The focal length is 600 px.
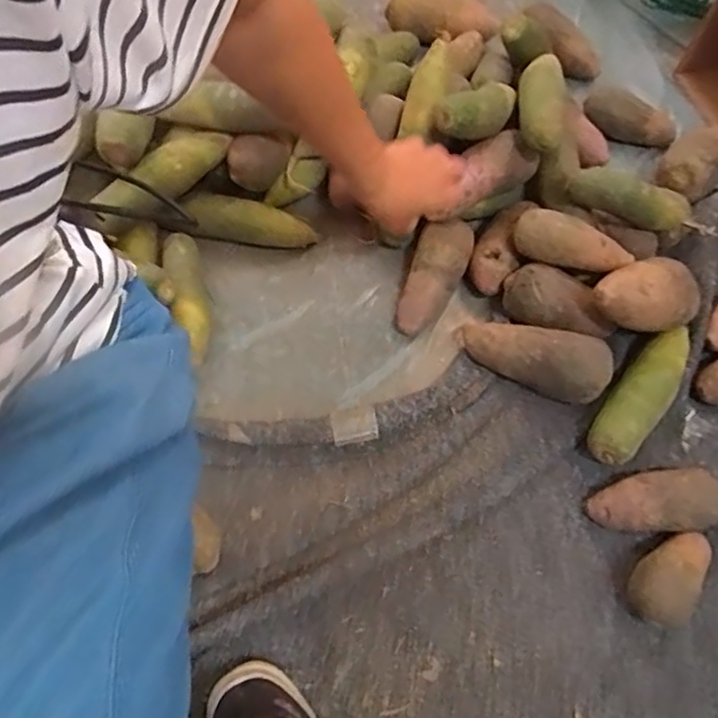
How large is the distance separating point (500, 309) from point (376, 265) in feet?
0.56

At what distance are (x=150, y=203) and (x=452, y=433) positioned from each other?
0.46m

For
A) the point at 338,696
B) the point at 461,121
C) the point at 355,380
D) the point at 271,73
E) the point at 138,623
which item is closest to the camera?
the point at 138,623

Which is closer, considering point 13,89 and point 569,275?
point 13,89

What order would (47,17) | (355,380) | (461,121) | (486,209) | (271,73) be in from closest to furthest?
(47,17) → (271,73) → (461,121) → (355,380) → (486,209)

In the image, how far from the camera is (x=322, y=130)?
0.42 metres

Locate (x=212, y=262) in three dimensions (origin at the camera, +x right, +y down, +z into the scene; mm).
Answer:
(-191, -125, 778)

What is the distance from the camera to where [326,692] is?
56.8cm

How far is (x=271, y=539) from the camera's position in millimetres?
616

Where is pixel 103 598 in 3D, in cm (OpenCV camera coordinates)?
(-10.2, 9.5, 23.7)

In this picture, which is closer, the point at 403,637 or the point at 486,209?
the point at 403,637

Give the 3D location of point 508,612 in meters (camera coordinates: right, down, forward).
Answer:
(0.153, 0.258, 0.608)

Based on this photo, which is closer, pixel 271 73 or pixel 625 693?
pixel 271 73

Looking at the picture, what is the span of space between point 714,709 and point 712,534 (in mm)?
165

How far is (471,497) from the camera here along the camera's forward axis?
637 millimetres

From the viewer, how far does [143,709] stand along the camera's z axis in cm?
23.3

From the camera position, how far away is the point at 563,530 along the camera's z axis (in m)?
0.65

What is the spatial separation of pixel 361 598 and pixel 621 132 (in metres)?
0.75

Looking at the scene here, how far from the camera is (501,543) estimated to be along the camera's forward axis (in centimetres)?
63.3

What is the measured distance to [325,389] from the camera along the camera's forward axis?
2.300 feet

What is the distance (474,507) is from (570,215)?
0.35 meters

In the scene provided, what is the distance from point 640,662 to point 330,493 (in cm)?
34.9

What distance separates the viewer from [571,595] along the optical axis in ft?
2.04
